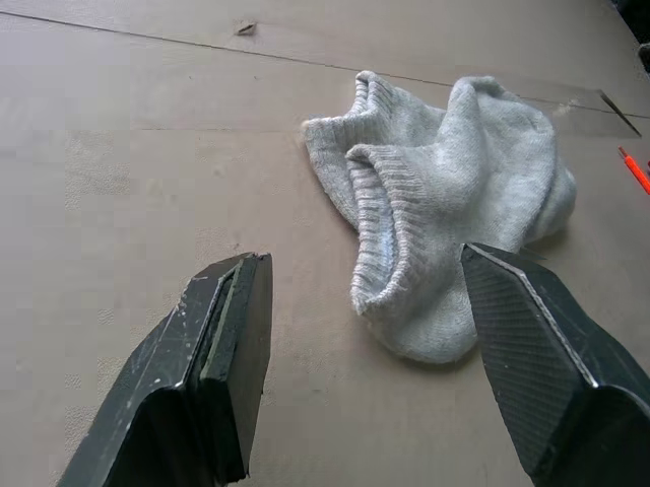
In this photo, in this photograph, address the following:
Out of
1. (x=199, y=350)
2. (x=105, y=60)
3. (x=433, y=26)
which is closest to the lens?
(x=199, y=350)

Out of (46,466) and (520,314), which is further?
(46,466)

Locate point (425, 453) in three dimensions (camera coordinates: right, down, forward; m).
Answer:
(0.034, 0.073, 0.137)

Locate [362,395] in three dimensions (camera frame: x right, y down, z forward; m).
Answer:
(0.012, 0.052, 0.136)

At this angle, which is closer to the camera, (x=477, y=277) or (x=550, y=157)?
(x=477, y=277)

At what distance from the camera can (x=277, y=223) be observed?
0.151 meters

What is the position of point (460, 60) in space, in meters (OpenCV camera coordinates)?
(0.095, -0.127, 0.280)

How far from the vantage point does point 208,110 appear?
15.9 cm

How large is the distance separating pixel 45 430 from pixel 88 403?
0.010m

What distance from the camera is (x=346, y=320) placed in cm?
14.6

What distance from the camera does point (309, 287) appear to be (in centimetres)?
14.5

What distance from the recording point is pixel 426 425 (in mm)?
142

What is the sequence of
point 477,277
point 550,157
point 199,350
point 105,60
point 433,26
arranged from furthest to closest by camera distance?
point 433,26
point 550,157
point 105,60
point 477,277
point 199,350

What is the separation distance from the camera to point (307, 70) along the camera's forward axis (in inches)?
7.78

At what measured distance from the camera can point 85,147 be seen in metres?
0.130

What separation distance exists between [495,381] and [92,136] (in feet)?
0.456

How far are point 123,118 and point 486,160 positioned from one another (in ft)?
0.547

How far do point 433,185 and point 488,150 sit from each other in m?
0.063

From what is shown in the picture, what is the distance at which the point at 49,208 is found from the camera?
0.117m

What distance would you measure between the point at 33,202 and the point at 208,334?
0.089 m

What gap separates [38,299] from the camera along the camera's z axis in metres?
0.105

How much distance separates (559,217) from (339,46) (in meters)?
0.153
